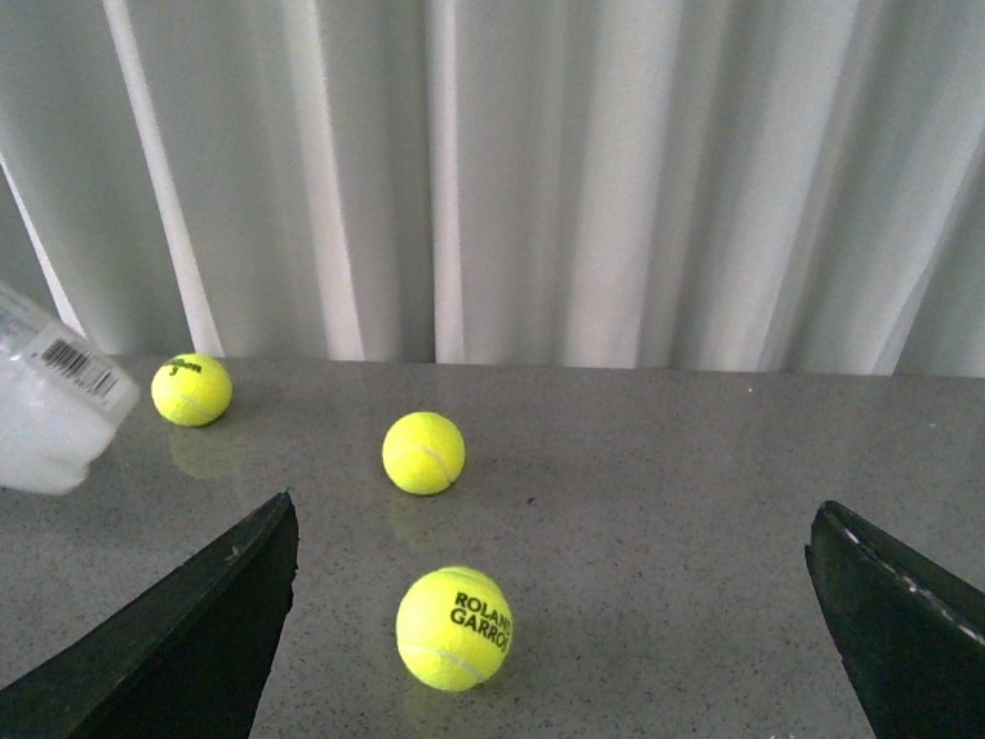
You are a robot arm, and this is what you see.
Work out how the tool tip must move in its own frame to touch the ball at x=453, y=616. (in inches) Reply in plain English. Looks like 1.2 in to the left, 8.2 in down and 5.8 in forward.
